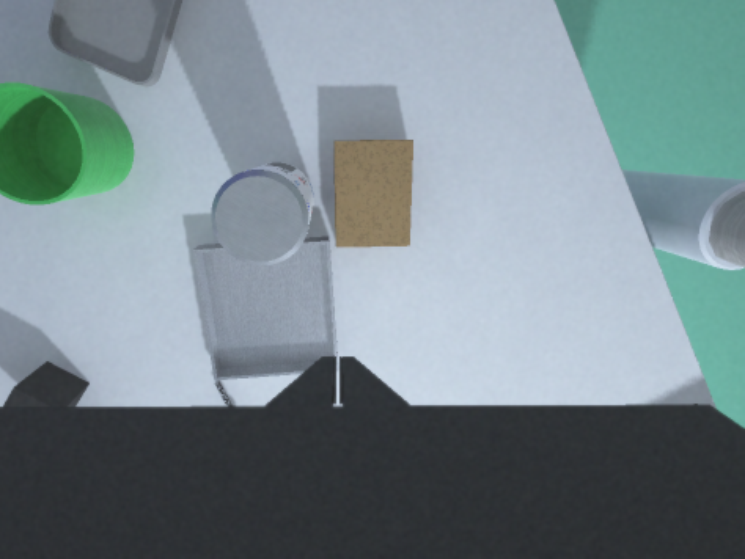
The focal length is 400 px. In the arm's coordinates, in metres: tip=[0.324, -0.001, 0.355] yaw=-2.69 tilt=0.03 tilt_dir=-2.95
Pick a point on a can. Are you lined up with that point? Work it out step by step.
Can: pixel (263, 214)
Going straight down, the gripper lands at: (329, 218)
Offset right in the picture ≈ -0.045 m
Offset up in the picture ≈ 0.024 m
Picture right, in the arm's axes = (cos(yaw), sin(yaw)) = (cos(-2.69), sin(-2.69)) = (-0.900, -0.436)
Picture up, in the arm's axes = (-sin(yaw), cos(yaw)) = (0.436, -0.900)
Move = offset right × picture right + offset up × picture up = -0.045 × (-0.900, -0.436) + 0.024 × (0.436, -0.900) = (0.051, -0.002) m
New position = tip + move = (0.324, -0.001) + (0.051, -0.002) = (0.375, -0.003) m
Distance to move = √(0.051² + (-0.002)²) = 0.051 m
Lined up (within 0.02 m)? 0.051 ≥ 0.02, so no
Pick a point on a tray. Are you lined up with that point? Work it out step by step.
Tray: pixel (267, 311)
Going straight down, the gripper lands at: (329, 218)
Offset right in the picture ≈ -0.064 m
Offset up in the picture ≈ -0.097 m
Picture right, in the arm's axes = (cos(yaw), sin(yaw)) = (cos(-2.69), sin(-2.69)) = (-0.900, -0.436)
Picture up, in the arm's axes = (-sin(yaw), cos(yaw)) = (0.436, -0.900)
Move = offset right × picture right + offset up × picture up = -0.064 × (-0.900, -0.436) + (-0.097) × (0.436, -0.900) = (0.015, 0.115) m
New position = tip + move = (0.324, -0.001) + (0.015, 0.115) = (0.339, 0.114) m
Distance to move = √(0.015² + 0.115²) = 0.116 m
Lined up (within 0.02 m)? 0.116 ≥ 0.02, so no
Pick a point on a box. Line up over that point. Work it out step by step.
Box: pixel (373, 192)
Going straight down, the gripper lands at: (329, 218)
Offset right in the picture ≈ 0.039 m
Offset up in the picture ≈ 0.029 m
Picture right, in the arm's axes = (cos(yaw), sin(yaw)) = (cos(-2.69), sin(-2.69)) = (-0.900, -0.436)
Picture up, in the arm's axes = (-sin(yaw), cos(yaw)) = (0.436, -0.900)
Move = offset right × picture right + offset up × picture up = 0.039 × (-0.900, -0.436) + 0.029 × (0.436, -0.900) = (-0.022, -0.043) m
New position = tip + move = (0.324, -0.001) + (-0.022, -0.043) = (0.302, -0.044) m
Distance to move = √((-0.022)² + (-0.043)²) = 0.048 m
Lined up before moving (within 0.02 m)? 0.048 ≥ 0.02, so no
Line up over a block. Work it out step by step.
Block: pixel (47, 388)
Going straight down, the gripper lands at: (329, 218)
Offset right in the picture ≈ -0.279 m
Offset up in the picture ≈ -0.165 m
Picture right, in the arm's axes = (cos(yaw), sin(yaw)) = (cos(-2.69), sin(-2.69)) = (-0.900, -0.436)
Picture up, in the arm's axes = (-sin(yaw), cos(yaw)) = (0.436, -0.900)
Move = offset right × picture right + offset up × picture up = -0.279 × (-0.900, -0.436) + (-0.165) × (0.436, -0.900) = (0.179, 0.270) m
New position = tip + move = (0.324, -0.001) + (0.179, 0.270) = (0.503, 0.269) m
Distance to move = √(0.179² + 0.270²) = 0.324 m
Lined up before moving (within 0.02 m)? 0.324 ≥ 0.02, so no
